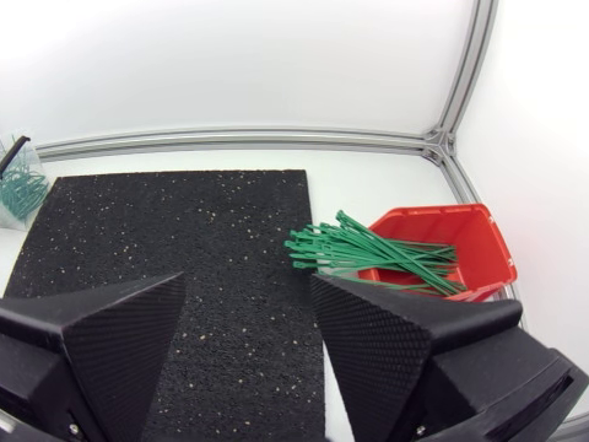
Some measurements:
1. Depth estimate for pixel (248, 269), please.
about 41.7 centimeters
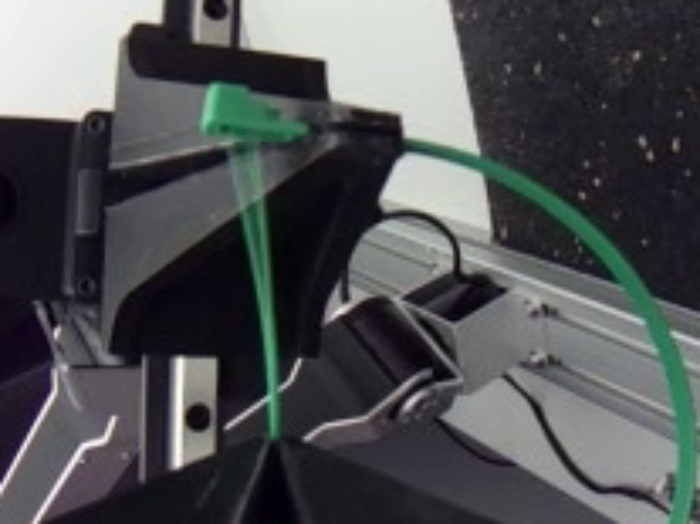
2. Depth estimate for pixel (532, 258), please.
about 52.0 centimeters
